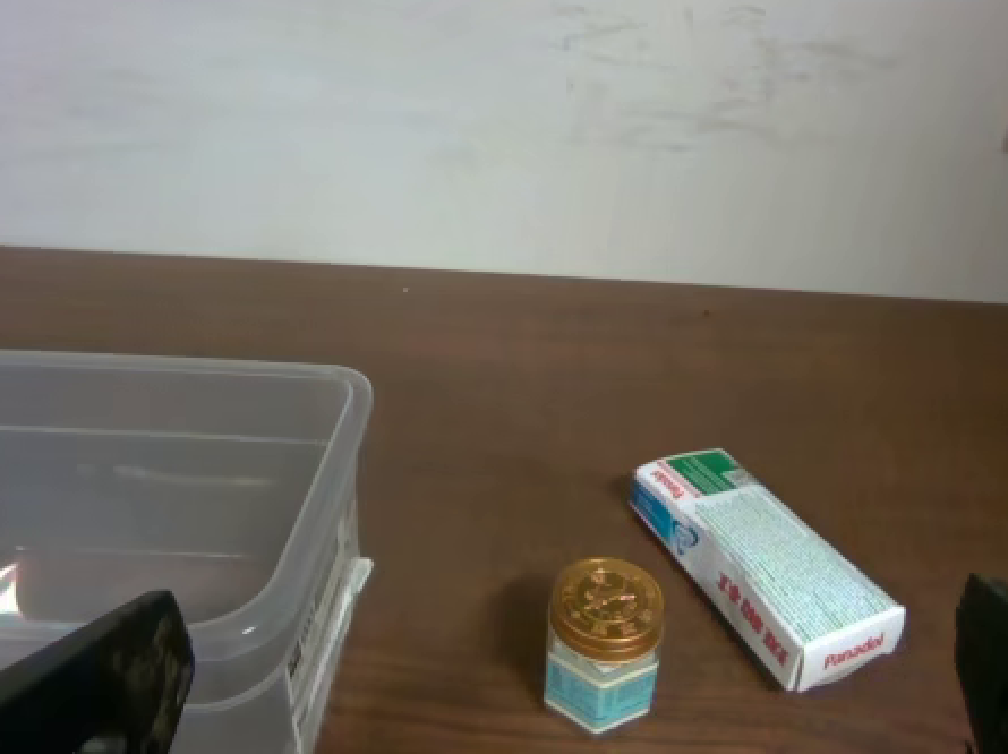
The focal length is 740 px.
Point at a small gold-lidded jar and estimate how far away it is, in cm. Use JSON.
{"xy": [605, 605], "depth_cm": 25.0}
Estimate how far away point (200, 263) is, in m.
0.615
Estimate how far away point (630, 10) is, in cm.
51.9
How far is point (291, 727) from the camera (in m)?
0.223
